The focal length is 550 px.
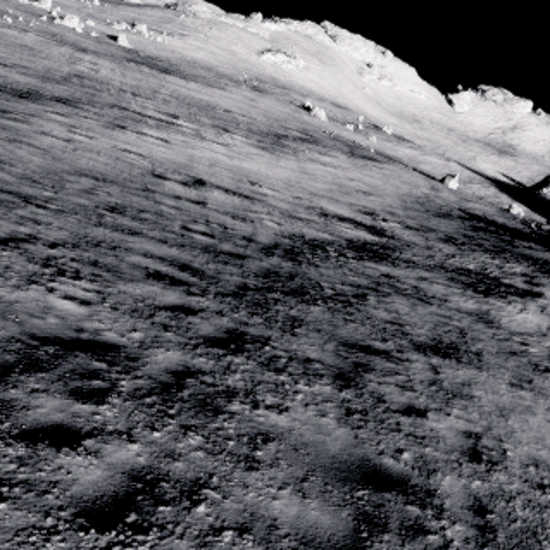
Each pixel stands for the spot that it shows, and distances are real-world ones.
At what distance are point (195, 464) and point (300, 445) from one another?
1642 millimetres

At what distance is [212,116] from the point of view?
1352 inches

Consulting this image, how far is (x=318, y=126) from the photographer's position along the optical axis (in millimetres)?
55778

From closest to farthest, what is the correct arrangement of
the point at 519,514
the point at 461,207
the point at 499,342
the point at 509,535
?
the point at 509,535 < the point at 519,514 < the point at 499,342 < the point at 461,207

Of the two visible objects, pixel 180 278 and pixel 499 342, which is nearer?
pixel 180 278

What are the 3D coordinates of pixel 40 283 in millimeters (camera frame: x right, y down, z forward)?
(-3592, 84, 8374)

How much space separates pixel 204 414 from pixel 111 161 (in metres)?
12.4

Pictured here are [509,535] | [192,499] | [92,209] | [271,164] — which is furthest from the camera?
[271,164]

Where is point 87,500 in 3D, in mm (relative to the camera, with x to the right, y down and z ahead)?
(-1633, 1903, 5007)

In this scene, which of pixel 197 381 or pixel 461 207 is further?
pixel 461 207

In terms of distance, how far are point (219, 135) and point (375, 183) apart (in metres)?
11.4

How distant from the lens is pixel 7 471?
4934 millimetres

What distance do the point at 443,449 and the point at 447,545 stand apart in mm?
2200

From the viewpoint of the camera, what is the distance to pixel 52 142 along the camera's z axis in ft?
54.3

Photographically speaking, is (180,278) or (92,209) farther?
(92,209)

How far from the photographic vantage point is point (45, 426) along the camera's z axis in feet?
18.5

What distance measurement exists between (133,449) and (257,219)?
39.0ft

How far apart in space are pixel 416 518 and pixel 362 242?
1389 centimetres

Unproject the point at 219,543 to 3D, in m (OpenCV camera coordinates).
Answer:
(-0.50, 2.31, 5.19)

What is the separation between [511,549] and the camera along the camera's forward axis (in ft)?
22.9

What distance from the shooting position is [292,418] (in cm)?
775

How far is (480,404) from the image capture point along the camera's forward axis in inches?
423

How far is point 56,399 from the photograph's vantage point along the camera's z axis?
6.10 m
